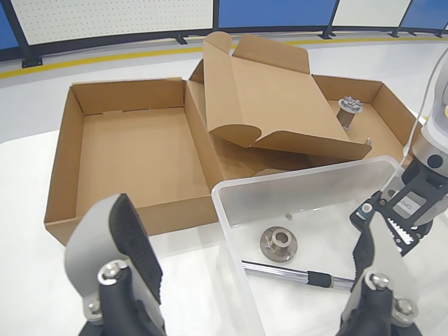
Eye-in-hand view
In reality, the round metal flange at (278,240) is 58 mm wide.
The depth at the round metal flange at (278,240) is 374 mm.
